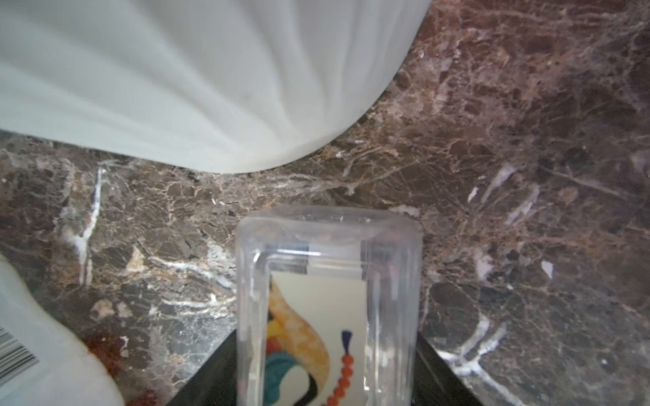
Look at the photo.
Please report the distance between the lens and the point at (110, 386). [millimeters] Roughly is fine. About 132 mm
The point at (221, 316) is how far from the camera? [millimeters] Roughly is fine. About 133 mm
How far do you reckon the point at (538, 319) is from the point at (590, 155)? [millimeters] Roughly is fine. About 81 mm
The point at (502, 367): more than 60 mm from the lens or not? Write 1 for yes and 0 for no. 1
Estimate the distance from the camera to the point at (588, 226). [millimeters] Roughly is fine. About 113 mm
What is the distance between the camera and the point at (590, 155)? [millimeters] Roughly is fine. About 114 mm
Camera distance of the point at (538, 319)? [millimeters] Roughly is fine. About 115 mm
